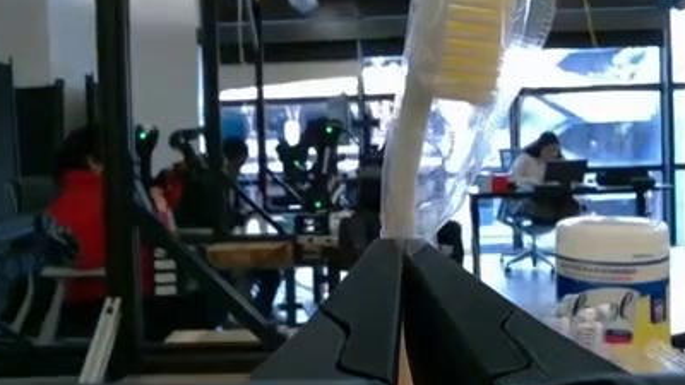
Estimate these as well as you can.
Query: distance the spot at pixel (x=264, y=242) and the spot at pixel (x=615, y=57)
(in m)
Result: Roughly 3.703 m.
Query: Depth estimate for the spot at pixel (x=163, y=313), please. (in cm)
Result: Estimated at 183.1 cm.
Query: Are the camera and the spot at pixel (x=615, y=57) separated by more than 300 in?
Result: nope
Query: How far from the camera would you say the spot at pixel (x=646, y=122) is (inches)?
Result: About 170.9 in.
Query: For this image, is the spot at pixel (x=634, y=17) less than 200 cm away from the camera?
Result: nope
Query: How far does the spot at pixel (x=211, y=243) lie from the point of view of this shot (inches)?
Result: Maybe 71.9 in.
